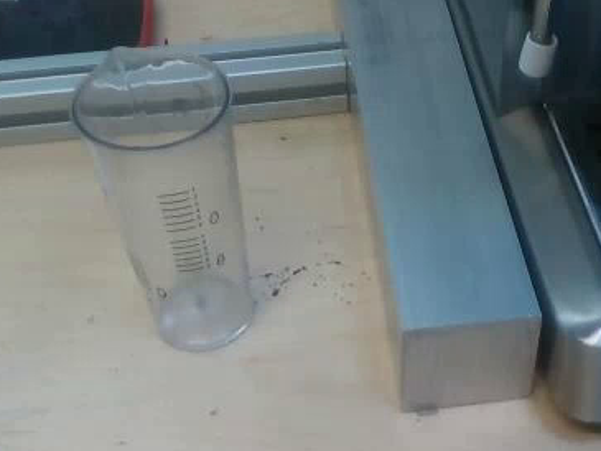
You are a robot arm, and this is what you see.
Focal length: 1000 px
From the viewpoint of this photo, pixel (325, 394) is 38.5 cm away.
Relative to the camera, pixel (374, 79) sits at a depth of 44.1 cm.
The actual distance between pixel (412, 277) and pixel (374, 79) is close to 11.4 cm.
Of the pair pixel (476, 28) and pixel (468, 224), the one farther out is pixel (476, 28).
From the viewpoint of this photo, pixel (532, 418) is 36.8 cm away.
Pixel (532, 418) lies at a distance from pixel (325, 394) of about 8.0 cm.
Pixel (412, 277) lies at roughly 36.2 cm from the camera.
